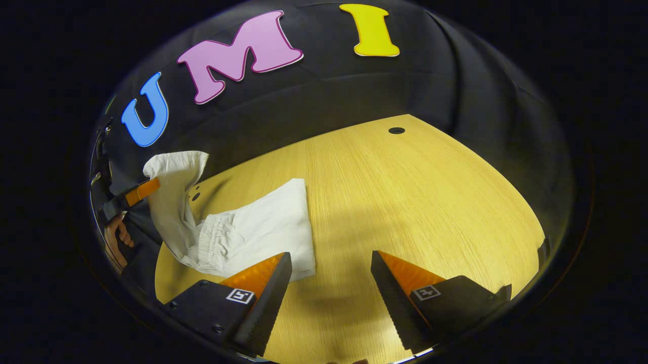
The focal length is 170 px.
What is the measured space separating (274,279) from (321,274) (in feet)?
0.444

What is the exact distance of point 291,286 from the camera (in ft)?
0.657

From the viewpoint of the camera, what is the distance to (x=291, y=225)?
0.264m

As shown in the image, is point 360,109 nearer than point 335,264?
No

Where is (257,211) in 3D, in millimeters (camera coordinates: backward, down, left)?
(-319, 61, 143)

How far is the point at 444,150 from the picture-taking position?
324 millimetres

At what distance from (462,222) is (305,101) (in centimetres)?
54.3

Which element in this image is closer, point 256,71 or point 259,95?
point 256,71

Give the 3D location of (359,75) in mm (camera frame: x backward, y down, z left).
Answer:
(-393, -399, -108)

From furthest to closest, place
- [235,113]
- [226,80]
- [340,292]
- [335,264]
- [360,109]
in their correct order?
[360,109], [235,113], [226,80], [335,264], [340,292]

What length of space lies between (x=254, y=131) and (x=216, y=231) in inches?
15.50

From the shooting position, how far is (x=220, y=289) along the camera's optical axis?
62mm

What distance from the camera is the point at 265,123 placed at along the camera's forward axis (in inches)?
19.11

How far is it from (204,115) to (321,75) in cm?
40.4

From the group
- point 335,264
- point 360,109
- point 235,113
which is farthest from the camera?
point 360,109

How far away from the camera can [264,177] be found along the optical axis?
18.52 inches

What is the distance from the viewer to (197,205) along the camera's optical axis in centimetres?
49.2

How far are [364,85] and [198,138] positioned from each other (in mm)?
616

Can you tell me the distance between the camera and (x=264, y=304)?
65 mm

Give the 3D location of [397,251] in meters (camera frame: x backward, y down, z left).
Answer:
(-0.201, 0.106, -0.104)

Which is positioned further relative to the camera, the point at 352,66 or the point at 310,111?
the point at 310,111

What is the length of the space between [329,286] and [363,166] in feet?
0.973

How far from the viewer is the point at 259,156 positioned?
59.6 centimetres
